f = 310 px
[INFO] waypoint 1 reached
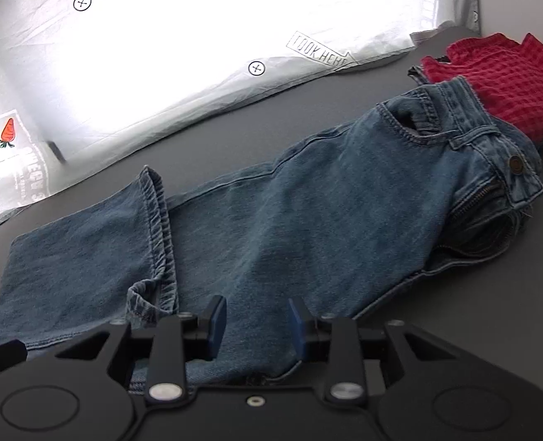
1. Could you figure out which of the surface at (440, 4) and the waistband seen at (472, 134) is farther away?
The surface at (440, 4).
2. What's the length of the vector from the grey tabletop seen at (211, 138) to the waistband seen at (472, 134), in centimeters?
About 36.3 centimeters.
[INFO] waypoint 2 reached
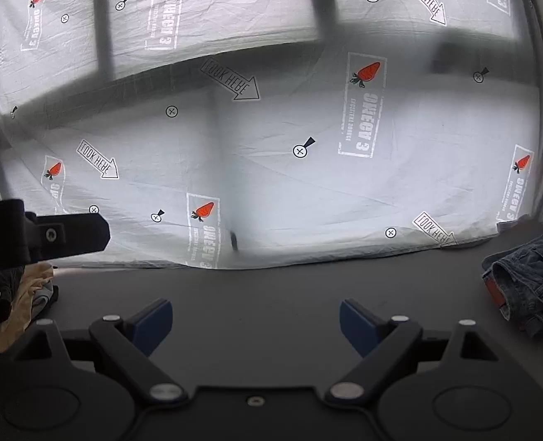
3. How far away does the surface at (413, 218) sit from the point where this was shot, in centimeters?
About 73.4 centimeters.
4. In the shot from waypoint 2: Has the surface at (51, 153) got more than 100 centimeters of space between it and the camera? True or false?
False.
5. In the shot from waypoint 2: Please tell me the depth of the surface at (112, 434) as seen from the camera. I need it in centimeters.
About 3.9 centimeters.
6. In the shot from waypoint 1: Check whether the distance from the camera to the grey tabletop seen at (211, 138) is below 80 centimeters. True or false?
True.
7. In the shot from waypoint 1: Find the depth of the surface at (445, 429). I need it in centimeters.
About 4.1 centimeters.
